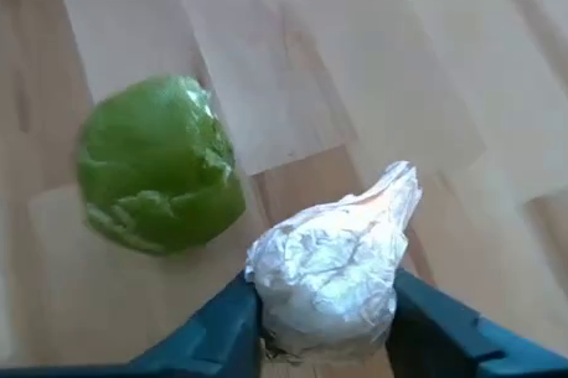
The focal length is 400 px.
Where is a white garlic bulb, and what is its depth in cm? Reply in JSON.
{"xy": [329, 279], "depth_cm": 8.8}
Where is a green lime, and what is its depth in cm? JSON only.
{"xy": [155, 165], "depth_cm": 10.1}
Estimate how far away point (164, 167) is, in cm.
10.1
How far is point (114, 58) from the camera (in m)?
0.154
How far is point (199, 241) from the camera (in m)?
0.114
